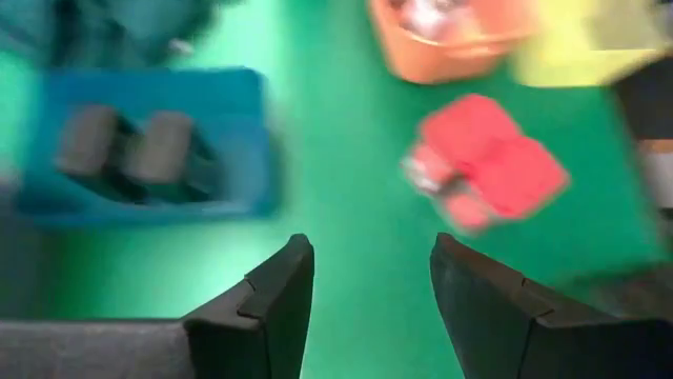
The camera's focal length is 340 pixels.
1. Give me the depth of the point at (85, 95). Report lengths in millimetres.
300
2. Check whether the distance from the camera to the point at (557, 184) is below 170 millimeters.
no
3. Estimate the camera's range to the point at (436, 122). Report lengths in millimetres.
273
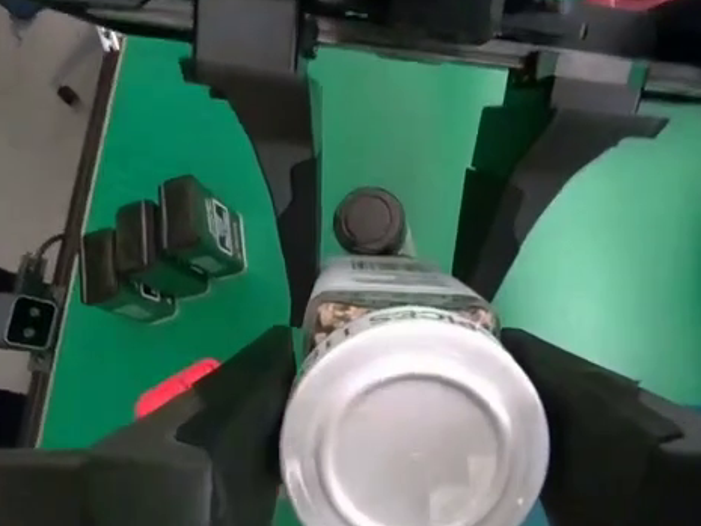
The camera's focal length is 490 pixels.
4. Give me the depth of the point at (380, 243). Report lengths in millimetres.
284
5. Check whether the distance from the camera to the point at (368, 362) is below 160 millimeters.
yes
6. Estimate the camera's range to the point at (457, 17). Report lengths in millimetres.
101
